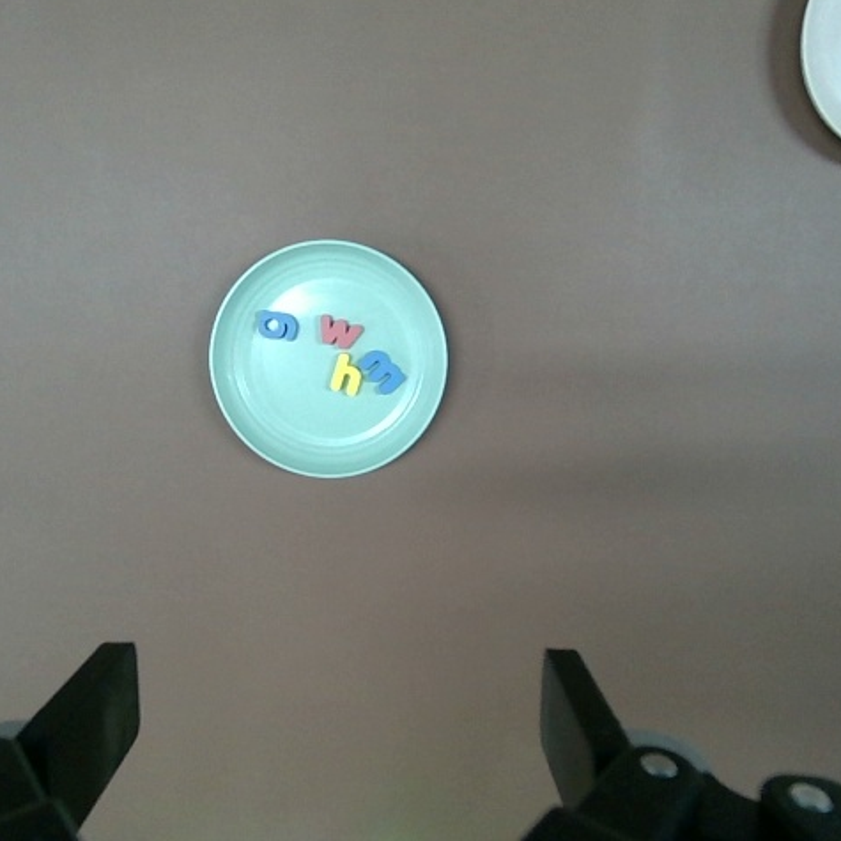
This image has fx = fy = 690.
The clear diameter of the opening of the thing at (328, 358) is 0.188 meters.
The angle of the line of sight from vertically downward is 10 deg.
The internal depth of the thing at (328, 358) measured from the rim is 0.021 meters.
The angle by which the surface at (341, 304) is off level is 0 deg.
